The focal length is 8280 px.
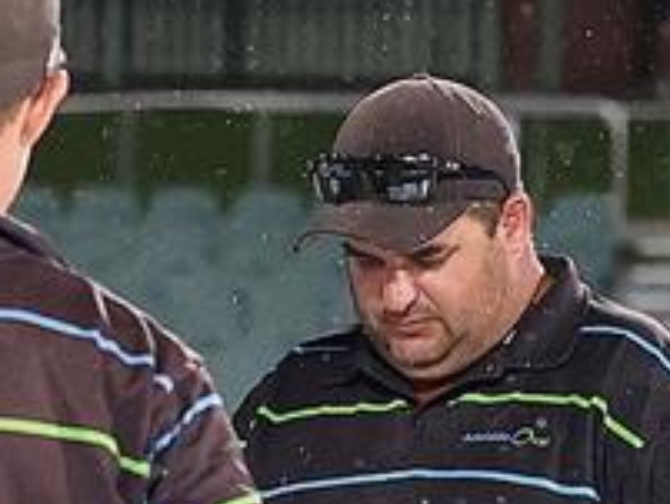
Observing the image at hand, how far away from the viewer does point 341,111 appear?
35212 millimetres

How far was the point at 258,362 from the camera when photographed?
3180cm

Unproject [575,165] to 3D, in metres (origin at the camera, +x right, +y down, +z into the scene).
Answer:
(0.97, -0.35, 33.52)

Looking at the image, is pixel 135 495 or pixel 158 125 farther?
pixel 158 125

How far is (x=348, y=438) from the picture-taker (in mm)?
9439

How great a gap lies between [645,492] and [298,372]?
2.21 ft

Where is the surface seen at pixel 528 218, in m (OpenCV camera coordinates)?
(0.22, -0.04, 9.49)

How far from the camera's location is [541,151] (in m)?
33.7

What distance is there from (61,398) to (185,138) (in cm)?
2754

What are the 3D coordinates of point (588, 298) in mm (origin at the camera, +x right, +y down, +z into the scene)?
(290, 54, 9496)

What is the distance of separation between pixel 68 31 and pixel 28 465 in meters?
35.7

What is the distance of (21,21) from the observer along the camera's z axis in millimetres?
6577

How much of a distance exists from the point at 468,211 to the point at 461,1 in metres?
33.3

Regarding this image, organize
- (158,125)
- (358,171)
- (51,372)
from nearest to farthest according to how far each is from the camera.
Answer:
(51,372)
(358,171)
(158,125)

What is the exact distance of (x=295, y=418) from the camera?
376 inches

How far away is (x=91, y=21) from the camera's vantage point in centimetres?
4203

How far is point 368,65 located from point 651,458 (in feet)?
108

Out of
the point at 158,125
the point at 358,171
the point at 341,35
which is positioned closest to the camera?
the point at 358,171

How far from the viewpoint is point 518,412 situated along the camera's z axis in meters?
9.28

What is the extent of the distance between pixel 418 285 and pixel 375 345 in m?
0.22

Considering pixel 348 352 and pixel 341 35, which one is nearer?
pixel 348 352

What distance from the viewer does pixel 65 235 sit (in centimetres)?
3274
